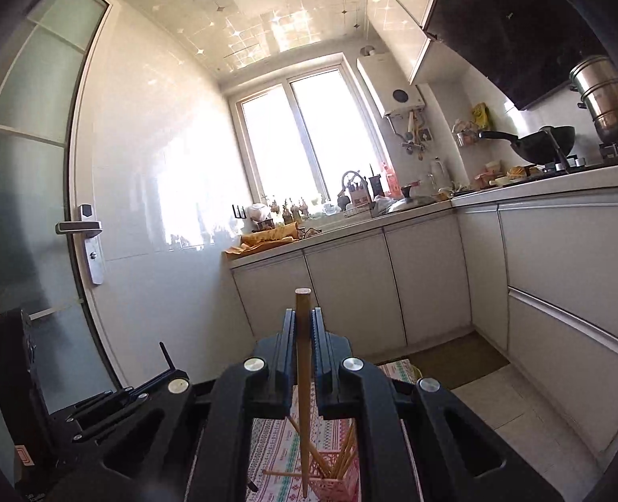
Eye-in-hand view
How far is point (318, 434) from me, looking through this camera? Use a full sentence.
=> Point (318, 434) lies at roughly 0.49 m from the camera.
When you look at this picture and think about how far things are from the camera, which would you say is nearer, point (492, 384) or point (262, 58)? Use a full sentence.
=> Comparing point (492, 384) with point (262, 58), the nearer to the camera is point (492, 384).
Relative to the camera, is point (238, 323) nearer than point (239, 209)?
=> yep
